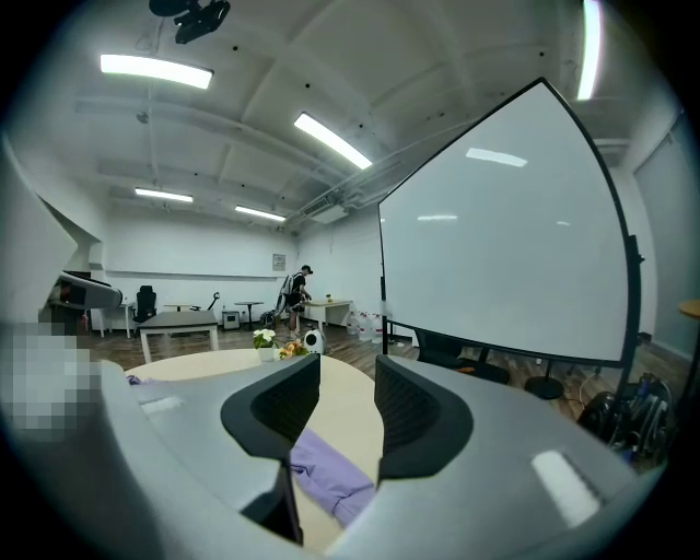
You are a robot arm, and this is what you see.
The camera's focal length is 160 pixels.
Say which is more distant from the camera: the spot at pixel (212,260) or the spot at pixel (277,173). The spot at pixel (212,260).
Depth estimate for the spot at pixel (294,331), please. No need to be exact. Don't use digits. Three hundred twenty-seven centimetres.
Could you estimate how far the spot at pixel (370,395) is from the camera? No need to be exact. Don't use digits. Forty-four centimetres.
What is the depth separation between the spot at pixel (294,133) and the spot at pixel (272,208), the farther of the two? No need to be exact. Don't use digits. One hundred sixty-nine centimetres.
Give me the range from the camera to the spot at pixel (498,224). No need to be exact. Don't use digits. Forty-four centimetres.
